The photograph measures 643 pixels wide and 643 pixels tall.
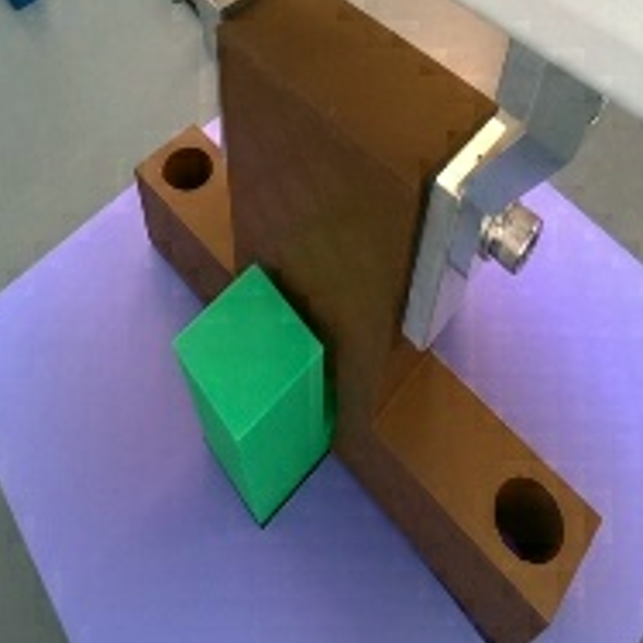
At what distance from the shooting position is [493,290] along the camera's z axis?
0.219m

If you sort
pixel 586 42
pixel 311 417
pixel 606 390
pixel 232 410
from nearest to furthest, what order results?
pixel 586 42
pixel 232 410
pixel 311 417
pixel 606 390

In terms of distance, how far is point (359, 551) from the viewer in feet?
0.584

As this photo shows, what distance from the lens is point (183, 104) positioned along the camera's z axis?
342 mm

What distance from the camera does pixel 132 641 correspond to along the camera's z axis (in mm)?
167

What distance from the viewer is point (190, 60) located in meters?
0.359

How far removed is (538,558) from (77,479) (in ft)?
0.514

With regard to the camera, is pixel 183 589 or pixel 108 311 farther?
pixel 108 311

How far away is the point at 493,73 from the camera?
34.8 centimetres

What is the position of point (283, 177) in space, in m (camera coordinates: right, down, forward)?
(-0.010, -0.029, 0.143)

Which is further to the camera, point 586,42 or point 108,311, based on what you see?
point 108,311

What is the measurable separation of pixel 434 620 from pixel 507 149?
0.117 m

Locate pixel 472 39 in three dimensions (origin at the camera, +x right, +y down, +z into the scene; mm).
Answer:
(100, -141, 362)

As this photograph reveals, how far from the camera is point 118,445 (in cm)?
19.3

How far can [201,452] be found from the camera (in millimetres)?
192

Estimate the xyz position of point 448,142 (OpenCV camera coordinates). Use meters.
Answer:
(0.027, -0.029, 0.117)

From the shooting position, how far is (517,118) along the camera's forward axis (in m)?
0.103

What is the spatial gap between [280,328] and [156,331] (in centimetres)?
8.1

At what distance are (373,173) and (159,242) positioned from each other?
5.09 inches

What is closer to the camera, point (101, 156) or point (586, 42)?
point (586, 42)

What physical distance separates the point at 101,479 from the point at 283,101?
12.2 cm

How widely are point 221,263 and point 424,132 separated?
0.329 feet

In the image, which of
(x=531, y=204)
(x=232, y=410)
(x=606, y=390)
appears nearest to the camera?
(x=232, y=410)
